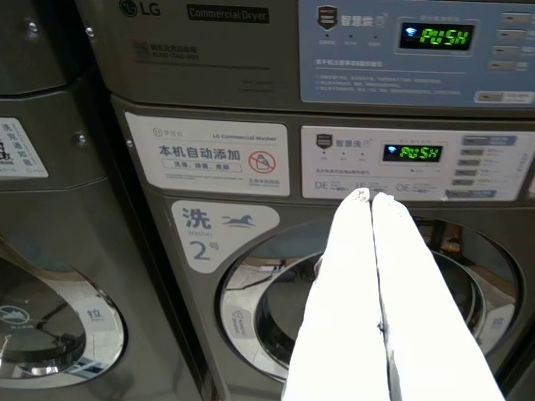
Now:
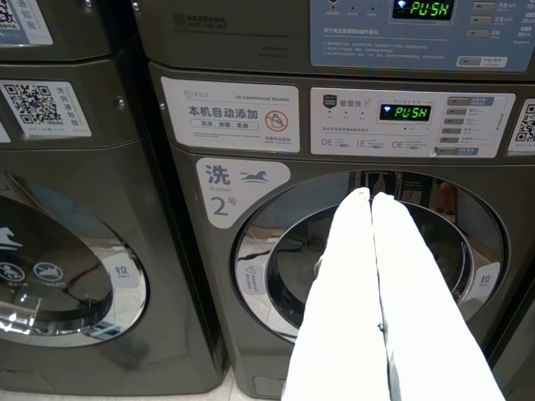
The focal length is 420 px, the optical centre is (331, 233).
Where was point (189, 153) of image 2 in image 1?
[163, 195]
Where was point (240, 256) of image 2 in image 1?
[225, 301]
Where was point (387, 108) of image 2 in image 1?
[391, 148]
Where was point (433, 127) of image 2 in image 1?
[444, 168]
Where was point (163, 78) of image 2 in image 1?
[127, 114]
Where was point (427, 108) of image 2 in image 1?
[439, 148]
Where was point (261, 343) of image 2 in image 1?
[250, 383]
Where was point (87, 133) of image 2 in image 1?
[43, 174]
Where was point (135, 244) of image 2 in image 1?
[108, 288]
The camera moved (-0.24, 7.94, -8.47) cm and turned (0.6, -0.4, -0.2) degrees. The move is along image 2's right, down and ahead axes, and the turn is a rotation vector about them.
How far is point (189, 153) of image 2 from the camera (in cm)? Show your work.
Same point in image 1: (163, 195)
Lens distortion: small
Without the rotation = (163, 195) rotated by (-0.6, 0.4, 0.2) degrees = (167, 199)
Shift in y = 199 - 153 = 46 px
Pixels from centre = 199 - 233 = -34 px
Depth = (focal length × move down - pixels from centre × move ahead) / shift = (420 × 7.94 - (-34) × (-8.47)) / 46 = (3334.8 - 287.98) / 46 = 3046.82 / 46 = 66.2 cm
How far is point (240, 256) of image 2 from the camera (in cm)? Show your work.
Same point in image 1: (225, 301)
Lens distortion: small
Without the rotation = (225, 301) rotated by (-0.6, 0.4, 0.2) degrees = (228, 305)
Shift in y = 305 - 256 = 49 px
Pixels from centre = 305 - 233 = 72 px
Depth = (focal length × move down - pixels from centre × move ahead) / shift = (420 × 7.94 - 72 × (-8.47)) / 49 = (3334.8 - (-609.84)) / 49 = 3944.64 / 49 = 80.5 cm
